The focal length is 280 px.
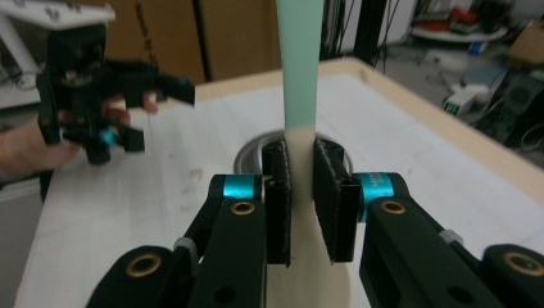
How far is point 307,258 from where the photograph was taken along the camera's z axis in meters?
0.100

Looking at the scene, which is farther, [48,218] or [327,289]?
[48,218]

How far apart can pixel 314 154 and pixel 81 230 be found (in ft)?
0.966

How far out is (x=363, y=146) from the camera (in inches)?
15.00

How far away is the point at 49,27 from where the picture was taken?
9.08 inches

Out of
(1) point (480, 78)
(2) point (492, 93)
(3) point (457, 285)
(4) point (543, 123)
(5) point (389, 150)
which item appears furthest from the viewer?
(1) point (480, 78)

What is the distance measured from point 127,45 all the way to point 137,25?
5.22 inches

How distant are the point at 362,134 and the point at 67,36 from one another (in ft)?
1.170

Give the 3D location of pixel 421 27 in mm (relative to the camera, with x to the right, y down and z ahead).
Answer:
(1344, -1131, 2483)

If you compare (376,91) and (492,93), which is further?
(492,93)

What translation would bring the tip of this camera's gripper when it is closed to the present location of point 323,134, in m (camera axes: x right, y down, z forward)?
(0.067, -0.035, 0.291)

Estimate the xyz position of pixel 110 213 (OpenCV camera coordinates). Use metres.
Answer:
(-0.174, 0.065, 0.300)

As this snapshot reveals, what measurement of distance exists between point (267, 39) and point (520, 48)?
6.042 feet

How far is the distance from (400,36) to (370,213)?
2.692 meters

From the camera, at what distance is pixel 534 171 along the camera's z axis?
0.355 m

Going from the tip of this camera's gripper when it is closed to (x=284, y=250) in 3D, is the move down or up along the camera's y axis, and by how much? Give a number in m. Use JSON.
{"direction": "down", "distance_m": 0.019}

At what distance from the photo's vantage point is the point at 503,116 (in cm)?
133.2

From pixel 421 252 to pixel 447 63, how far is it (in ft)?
8.695

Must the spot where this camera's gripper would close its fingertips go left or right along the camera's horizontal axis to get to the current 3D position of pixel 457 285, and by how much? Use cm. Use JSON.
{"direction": "right", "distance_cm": 2.2}

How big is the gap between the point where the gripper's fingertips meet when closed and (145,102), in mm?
247

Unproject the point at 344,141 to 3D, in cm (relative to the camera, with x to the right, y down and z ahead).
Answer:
(10.2, -1.7, 39.1)

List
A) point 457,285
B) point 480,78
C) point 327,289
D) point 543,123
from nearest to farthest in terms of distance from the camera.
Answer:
point 457,285, point 327,289, point 543,123, point 480,78

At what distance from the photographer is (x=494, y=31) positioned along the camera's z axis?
242.2 centimetres

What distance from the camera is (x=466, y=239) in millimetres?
270

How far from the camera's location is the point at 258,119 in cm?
43.7

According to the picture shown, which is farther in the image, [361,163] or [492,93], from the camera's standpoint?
[492,93]

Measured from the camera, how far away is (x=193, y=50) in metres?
1.764
